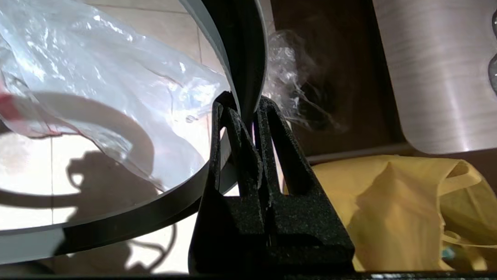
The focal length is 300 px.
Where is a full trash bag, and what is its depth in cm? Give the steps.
Location: (91, 76)
Opposite edges: (20, 134), (94, 8)
Size in the image = sqrt((94 - 20)**2 + (134 - 8)**2) = 146 px
Physical size ~ 21.1 cm
Distance from the camera = focal length * physical size / size in the image = 300 * 21.1 / 146 = 43.4 cm
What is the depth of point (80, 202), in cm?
53.8
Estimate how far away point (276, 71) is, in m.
0.703
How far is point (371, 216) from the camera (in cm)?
50.1
